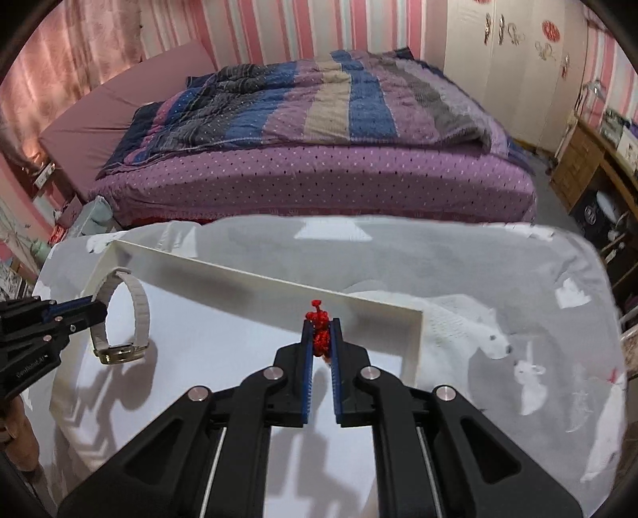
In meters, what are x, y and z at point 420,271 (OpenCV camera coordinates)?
(0.087, 0.009, 0.200)

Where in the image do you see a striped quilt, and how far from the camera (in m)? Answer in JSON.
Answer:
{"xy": [319, 112], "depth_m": 0.830}

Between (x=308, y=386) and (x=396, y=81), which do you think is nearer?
(x=308, y=386)

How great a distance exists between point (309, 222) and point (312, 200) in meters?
0.637

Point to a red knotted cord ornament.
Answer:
(319, 329)

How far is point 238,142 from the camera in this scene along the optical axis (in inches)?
31.79

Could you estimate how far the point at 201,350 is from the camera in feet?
0.580

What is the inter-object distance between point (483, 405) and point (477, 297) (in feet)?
0.306

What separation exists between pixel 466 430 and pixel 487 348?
0.145 metres

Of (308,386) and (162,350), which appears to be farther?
(162,350)

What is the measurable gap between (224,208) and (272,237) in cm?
79.2

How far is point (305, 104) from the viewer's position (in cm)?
89.9

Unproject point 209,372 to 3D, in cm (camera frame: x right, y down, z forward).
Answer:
(-8.7, 8.8, 16.6)

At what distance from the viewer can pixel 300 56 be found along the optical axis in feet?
5.914

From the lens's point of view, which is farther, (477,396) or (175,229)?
(175,229)

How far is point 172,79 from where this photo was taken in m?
1.343

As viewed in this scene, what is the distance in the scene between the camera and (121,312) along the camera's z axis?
198mm

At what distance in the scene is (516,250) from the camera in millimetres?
202

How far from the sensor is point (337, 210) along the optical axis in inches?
34.53
